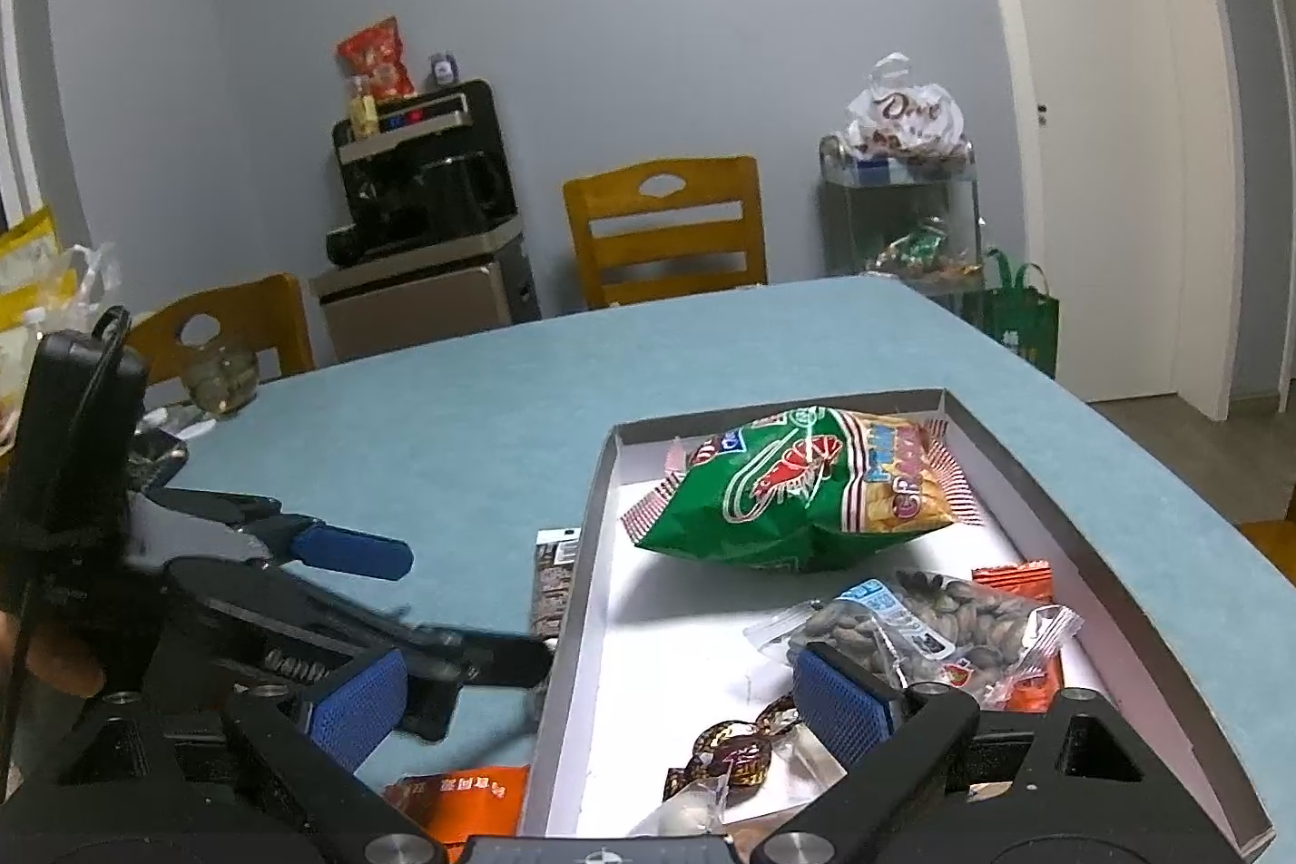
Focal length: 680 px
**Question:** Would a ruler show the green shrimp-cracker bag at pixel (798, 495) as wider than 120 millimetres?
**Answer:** Nope

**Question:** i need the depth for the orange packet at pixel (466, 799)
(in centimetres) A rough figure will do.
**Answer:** 19

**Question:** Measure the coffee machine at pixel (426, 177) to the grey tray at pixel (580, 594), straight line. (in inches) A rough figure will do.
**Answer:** 54

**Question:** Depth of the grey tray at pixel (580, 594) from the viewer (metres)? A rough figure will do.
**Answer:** 0.25

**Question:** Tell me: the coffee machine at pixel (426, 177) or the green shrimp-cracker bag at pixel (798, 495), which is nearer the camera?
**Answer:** green shrimp-cracker bag

